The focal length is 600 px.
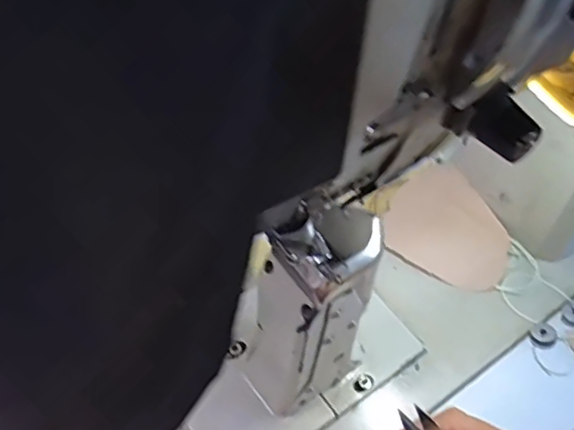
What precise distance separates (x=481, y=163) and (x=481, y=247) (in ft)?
0.268

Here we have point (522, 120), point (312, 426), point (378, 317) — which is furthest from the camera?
point (378, 317)

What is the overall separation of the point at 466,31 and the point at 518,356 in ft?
1.231

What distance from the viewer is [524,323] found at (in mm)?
522

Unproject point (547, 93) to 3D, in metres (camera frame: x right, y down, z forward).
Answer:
(0.135, -0.063, 0.303)

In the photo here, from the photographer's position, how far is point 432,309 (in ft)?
1.749

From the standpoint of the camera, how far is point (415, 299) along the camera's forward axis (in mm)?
539

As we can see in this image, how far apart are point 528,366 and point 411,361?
0.104 meters

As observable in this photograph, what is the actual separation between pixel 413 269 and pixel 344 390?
5.56 inches

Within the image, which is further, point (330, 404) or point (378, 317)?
point (378, 317)

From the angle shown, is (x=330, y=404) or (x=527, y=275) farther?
(x=527, y=275)

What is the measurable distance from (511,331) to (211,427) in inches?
10.73

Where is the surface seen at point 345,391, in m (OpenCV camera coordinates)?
(0.047, 0.141, 0.473)

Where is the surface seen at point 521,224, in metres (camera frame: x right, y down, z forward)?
(0.228, 0.009, 0.567)

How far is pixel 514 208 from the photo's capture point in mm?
562

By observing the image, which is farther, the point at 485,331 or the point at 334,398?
the point at 485,331

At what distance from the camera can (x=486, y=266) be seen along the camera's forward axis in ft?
1.839

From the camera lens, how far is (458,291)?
54.2 centimetres

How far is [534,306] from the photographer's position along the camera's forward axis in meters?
0.533

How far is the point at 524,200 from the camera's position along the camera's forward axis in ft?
1.785

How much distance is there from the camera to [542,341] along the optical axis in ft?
1.668

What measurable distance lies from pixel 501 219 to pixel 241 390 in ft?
1.000

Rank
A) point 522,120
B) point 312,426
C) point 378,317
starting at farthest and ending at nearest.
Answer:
point 378,317 → point 312,426 → point 522,120
